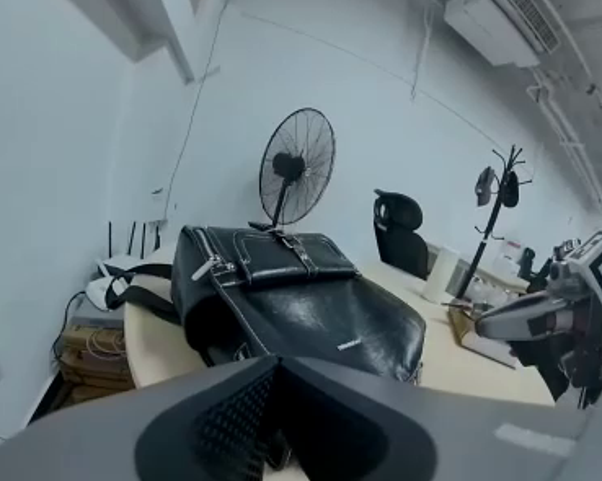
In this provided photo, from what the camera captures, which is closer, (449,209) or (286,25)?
(286,25)

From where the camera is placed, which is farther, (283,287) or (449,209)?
(449,209)

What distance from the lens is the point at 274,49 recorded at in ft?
4.981

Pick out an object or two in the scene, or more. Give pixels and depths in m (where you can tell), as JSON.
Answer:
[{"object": "coat stand", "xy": [500, 193], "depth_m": 1.520}, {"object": "pedestal fan", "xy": [297, 170], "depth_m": 1.608}, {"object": "pale table", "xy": [493, 375]}, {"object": "office chair", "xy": [402, 232], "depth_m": 1.036}, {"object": "black leather bag", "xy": [297, 304], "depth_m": 0.282}]

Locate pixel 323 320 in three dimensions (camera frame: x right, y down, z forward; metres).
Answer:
(0.028, 0.094, 0.281)

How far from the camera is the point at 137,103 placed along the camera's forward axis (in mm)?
905

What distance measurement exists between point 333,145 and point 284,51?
2.708 feet

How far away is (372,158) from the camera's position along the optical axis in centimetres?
192.1

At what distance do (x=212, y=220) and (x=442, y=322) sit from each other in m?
1.483

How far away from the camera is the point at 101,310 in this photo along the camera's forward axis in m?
0.728

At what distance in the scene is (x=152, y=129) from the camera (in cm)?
113.6

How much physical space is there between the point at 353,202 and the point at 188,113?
54.73 inches

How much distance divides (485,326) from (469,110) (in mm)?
2804

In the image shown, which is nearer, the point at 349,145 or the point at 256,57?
the point at 256,57

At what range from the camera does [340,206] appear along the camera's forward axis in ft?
6.302

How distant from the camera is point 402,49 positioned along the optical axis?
179.3cm

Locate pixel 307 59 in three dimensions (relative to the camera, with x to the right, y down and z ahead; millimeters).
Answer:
(75, -1356, 1602)

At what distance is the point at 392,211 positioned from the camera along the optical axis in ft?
3.505
